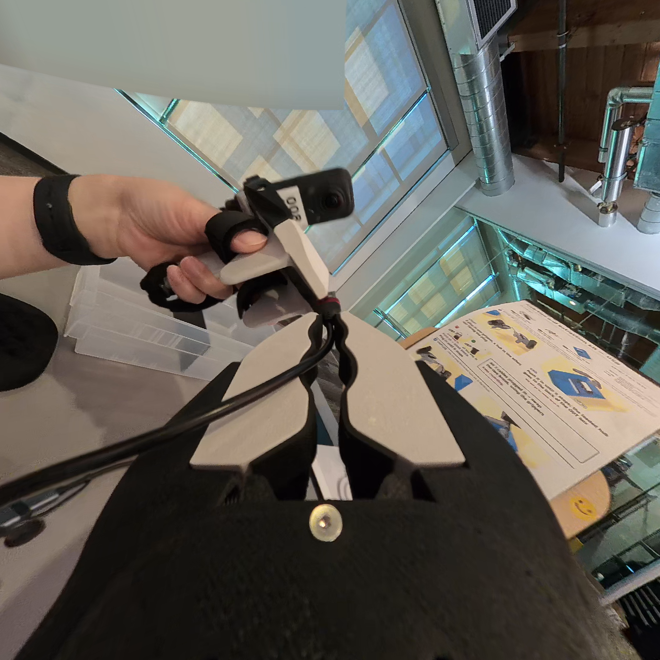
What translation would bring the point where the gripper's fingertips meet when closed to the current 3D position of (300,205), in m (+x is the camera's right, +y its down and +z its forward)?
(-0.026, -0.110, 0.113)

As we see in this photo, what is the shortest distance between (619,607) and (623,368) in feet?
16.696

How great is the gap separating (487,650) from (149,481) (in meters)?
0.066

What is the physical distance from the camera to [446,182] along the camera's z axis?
11.145ft

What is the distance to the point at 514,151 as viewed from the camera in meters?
3.164

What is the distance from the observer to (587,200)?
2.508 m

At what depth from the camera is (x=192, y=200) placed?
0.630 ft

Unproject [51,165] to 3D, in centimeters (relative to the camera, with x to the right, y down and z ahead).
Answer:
(-200.1, -118.1, 199.2)

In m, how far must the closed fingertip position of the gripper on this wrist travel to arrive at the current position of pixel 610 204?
3.130

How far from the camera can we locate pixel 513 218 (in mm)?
2875

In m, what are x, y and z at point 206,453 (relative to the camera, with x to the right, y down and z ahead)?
(-0.030, 0.030, 0.066)

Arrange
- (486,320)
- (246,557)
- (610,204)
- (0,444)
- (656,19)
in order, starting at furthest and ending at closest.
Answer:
1. (610,204)
2. (656,19)
3. (486,320)
4. (0,444)
5. (246,557)

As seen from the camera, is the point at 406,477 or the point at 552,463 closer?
the point at 406,477

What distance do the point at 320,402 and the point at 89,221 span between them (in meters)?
0.598

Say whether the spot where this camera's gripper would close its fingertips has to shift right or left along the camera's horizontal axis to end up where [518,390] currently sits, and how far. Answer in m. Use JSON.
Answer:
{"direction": "right", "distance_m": 0.287}

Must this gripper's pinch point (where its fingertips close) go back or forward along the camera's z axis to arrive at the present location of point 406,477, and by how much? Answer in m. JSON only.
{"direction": "back", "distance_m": 0.084}

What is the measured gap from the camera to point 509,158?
9.101ft

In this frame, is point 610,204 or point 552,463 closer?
point 552,463

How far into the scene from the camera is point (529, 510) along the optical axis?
0.056 metres

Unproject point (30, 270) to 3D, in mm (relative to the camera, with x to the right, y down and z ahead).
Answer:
(-243, -48, 225)

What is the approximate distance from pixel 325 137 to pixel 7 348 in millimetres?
3057

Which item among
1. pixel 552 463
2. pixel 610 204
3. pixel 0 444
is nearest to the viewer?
pixel 0 444

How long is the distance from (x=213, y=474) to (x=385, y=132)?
3569 mm

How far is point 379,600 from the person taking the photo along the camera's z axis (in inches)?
1.63

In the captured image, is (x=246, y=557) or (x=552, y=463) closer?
(x=246, y=557)

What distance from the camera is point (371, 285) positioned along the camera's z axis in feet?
11.533

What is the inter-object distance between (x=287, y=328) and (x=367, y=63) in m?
3.335
